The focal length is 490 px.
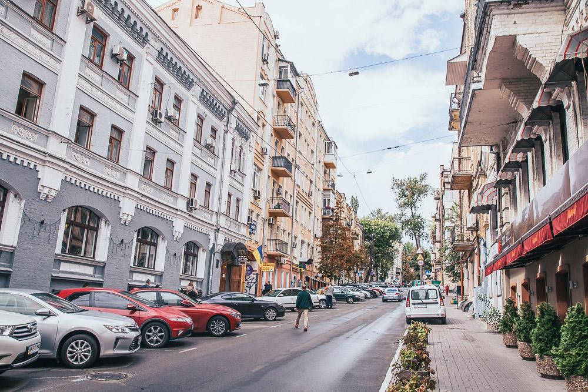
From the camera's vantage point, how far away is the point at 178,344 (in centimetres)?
1356

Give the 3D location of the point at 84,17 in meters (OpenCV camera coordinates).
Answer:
(-7.24, -6.19, 17.03)

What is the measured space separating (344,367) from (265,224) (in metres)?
28.1

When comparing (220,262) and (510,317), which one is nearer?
(510,317)

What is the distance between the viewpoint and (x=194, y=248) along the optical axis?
86.7 ft

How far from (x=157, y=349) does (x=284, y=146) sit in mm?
32666

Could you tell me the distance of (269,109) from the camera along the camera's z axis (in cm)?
3897

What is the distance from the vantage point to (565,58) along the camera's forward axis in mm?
9516

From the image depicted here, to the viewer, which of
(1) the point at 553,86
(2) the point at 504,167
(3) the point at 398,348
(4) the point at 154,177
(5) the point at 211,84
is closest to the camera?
(1) the point at 553,86

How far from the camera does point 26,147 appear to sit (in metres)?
14.4

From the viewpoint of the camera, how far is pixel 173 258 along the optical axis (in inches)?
924

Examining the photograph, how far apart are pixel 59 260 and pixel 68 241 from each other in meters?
0.84

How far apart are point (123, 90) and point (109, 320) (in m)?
12.0

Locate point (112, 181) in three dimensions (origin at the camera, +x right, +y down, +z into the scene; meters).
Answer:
(-6.89, -0.54, 18.67)

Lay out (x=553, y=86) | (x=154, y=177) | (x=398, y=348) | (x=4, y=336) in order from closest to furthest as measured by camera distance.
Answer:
(x=4, y=336) → (x=553, y=86) → (x=398, y=348) → (x=154, y=177)

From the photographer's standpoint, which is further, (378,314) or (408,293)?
(378,314)

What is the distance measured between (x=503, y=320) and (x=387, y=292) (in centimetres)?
3443

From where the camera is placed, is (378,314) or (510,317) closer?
(510,317)

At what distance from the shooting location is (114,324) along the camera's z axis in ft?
33.4

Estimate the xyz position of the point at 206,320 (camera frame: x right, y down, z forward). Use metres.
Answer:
(-2.82, 3.99, 15.76)

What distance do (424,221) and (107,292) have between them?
6357 cm

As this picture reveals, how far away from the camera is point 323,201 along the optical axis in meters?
63.0

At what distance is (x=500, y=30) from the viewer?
42.3 ft
